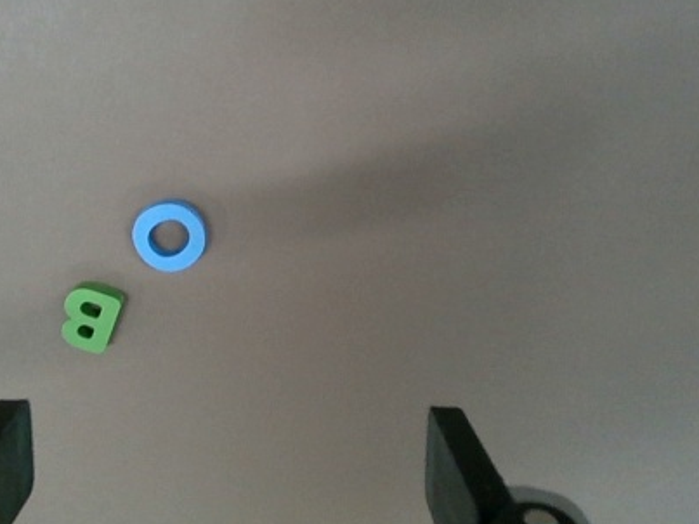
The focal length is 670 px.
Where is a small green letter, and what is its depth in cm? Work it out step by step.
Pixel: (96, 306)
Endpoints: (65, 306), (116, 324)
Apparent size = √((116 - 65)² + (324 - 306)²) = 54 px
True size ≈ 2.5 cm
Distance from the camera = focal length · true size / apparent size = 670 · 2.5 / 54 = 31.0 cm
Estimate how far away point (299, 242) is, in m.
0.315
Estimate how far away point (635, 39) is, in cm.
29.5
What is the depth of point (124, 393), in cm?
33.4
